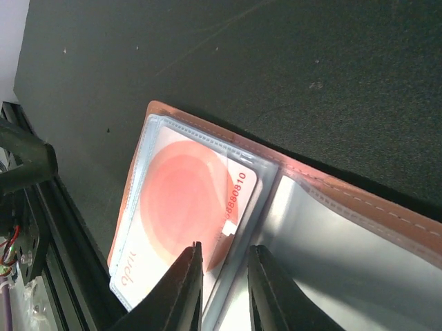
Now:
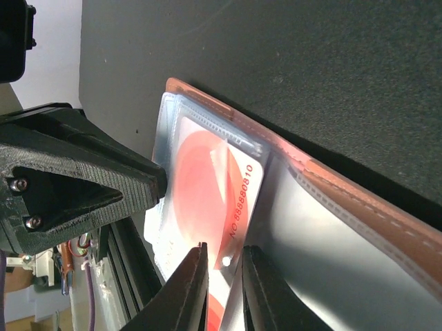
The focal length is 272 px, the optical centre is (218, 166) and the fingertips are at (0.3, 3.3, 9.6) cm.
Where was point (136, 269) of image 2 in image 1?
[88, 287]
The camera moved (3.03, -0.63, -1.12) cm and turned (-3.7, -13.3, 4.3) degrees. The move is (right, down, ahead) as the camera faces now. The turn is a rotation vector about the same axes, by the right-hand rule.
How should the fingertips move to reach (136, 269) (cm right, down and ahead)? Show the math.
Same point in image 1: (88, 287)
Lens distortion: small
Corrected for the turn = (88, 287) rotated by (3.7, 13.3, -4.3) degrees = (169, 265)
Shift in x = 169 − 136 = 33 px
Pixels from centre = 169 − 218 = -49 px
Depth = (focal length × move right − pixels from centre × move ahead) ÷ shift = (272 × 3.03 − (-49) × (-1.12)) ÷ 33 = (824.16 − 54.88) ÷ 33 = 769.28 ÷ 33 = 23.3 cm
Right of the camera = (x − centre x) × depth ÷ focal length = (136 − 218) × 23.3 ÷ 272 = -7.0 cm
Down from the camera = (y − centre y) × depth ÷ focal length = (269 − 166) × 23.3 ÷ 272 = 8.8 cm
Offset = (right, down, depth) − fingertips = (-7.0, 8.8, 23.3) − (0.3, 3.3, 9.6) = (-7.3, 5.5, 13.7) cm
Would closing now pinch that exact spot? no
